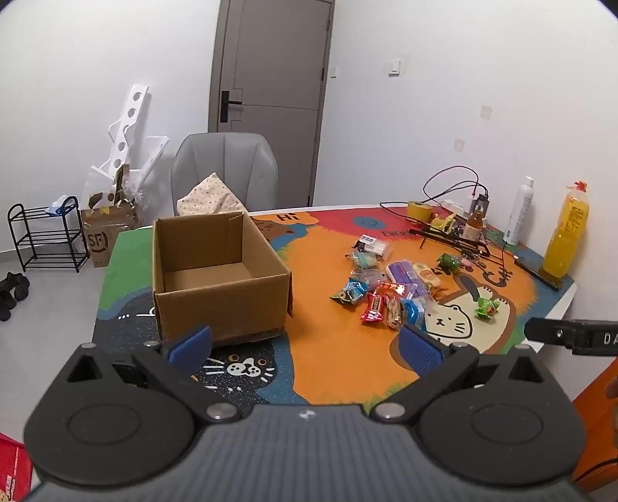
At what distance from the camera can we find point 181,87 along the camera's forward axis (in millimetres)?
1587

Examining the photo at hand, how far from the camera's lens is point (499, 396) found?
56mm

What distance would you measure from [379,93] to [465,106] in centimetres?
63.2

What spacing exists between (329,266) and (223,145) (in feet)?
3.061

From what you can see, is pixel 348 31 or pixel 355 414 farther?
pixel 348 31

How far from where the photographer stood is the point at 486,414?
0.166 feet

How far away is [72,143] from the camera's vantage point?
1.398 m

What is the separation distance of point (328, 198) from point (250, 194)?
104.6 centimetres

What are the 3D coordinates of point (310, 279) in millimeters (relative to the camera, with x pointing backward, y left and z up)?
(-501, -7, -37)

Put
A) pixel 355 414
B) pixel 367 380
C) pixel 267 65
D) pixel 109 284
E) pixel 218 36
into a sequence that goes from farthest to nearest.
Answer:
pixel 267 65 > pixel 218 36 > pixel 109 284 > pixel 367 380 > pixel 355 414

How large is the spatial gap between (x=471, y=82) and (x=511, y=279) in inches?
34.27

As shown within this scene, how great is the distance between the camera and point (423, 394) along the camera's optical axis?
0.065 metres

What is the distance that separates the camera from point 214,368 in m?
0.312

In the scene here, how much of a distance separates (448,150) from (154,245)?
3.997 feet

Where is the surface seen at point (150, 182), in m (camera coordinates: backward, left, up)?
(-1.804, 1.123, 0.550)

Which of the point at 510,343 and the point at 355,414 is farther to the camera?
the point at 510,343

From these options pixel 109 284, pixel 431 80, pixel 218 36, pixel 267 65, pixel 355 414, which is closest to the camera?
pixel 355 414

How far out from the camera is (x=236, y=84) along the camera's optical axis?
1.734 m

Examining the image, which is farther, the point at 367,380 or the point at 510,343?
the point at 510,343

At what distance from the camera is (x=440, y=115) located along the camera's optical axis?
1.095 meters

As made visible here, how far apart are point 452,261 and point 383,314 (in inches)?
9.73

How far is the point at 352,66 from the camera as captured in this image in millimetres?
1617

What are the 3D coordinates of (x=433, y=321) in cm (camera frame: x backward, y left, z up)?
(-42.5, -20.4, -10.2)
